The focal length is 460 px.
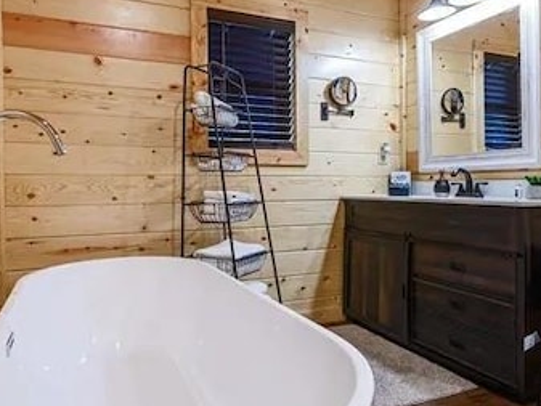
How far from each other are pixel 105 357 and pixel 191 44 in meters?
1.71

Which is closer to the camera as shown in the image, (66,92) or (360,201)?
(66,92)

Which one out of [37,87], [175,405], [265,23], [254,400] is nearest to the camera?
[254,400]

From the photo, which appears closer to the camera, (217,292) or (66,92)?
(217,292)

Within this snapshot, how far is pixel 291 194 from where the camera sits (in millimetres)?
2928

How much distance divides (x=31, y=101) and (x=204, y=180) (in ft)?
3.30

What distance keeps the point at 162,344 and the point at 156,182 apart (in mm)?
895

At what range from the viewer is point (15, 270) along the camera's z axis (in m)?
2.33

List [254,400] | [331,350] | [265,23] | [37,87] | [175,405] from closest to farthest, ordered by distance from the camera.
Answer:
[331,350] < [254,400] < [175,405] < [37,87] < [265,23]

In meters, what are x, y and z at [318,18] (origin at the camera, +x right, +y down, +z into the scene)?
(0.31, -1.21, 2.95)

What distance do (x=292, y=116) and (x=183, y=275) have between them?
130cm

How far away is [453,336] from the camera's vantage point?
2297mm

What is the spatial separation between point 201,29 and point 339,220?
1.50m

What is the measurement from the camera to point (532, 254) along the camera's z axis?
1963mm

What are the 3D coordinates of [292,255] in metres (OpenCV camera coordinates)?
(0.14, 0.33, 2.98)

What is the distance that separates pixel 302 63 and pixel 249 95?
413 mm

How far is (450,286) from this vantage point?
231 centimetres

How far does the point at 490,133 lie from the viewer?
2.67m

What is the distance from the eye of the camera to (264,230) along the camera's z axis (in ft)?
9.43

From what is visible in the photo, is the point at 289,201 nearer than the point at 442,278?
No

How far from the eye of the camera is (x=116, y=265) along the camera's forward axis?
87.8 inches

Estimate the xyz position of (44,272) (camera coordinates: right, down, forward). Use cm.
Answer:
(-97, 29, 197)

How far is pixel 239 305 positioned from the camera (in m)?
1.67
